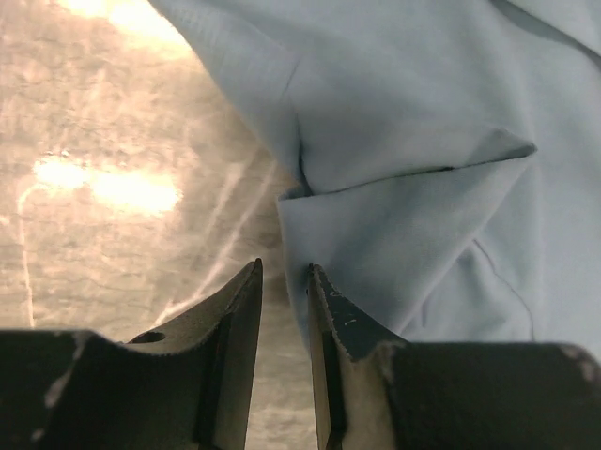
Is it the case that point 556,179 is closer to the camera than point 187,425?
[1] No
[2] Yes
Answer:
[1] No
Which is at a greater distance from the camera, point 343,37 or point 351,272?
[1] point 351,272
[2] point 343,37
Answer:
[1] point 351,272
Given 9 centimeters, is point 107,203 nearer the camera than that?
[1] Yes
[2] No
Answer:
[2] No
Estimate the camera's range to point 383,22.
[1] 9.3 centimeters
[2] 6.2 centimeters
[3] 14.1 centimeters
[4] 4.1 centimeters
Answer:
[3] 14.1 centimeters
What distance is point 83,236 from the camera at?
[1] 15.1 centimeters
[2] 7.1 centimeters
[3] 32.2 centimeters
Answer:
[1] 15.1 centimeters
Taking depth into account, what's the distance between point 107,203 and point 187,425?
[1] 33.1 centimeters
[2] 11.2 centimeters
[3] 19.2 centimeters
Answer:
[2] 11.2 centimeters
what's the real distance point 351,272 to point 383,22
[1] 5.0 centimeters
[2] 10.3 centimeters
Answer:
[2] 10.3 centimeters
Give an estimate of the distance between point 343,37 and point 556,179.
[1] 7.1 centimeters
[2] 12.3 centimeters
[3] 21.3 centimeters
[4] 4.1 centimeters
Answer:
[2] 12.3 centimeters
